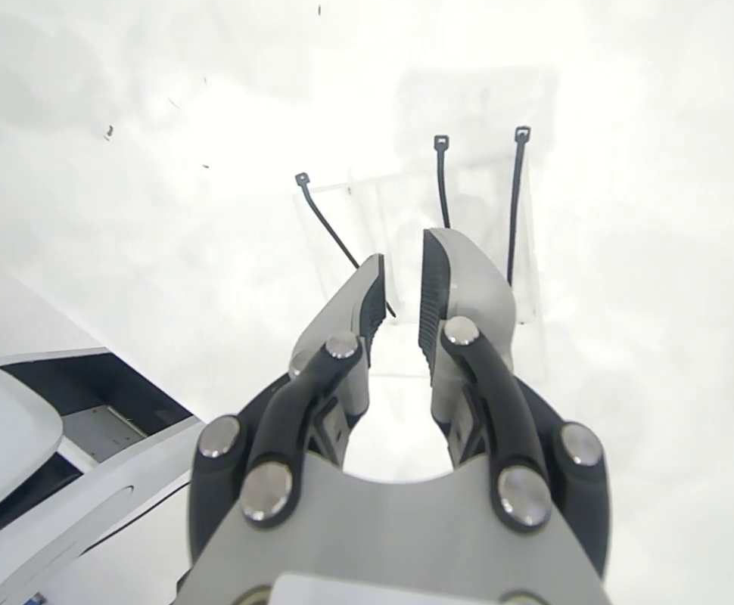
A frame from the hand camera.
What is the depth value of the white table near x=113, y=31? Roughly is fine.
185 millimetres.
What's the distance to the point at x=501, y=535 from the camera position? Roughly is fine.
61 millimetres.
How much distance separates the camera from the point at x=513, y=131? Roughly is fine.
131 millimetres.
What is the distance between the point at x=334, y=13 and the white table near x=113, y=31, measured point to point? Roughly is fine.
139 millimetres.
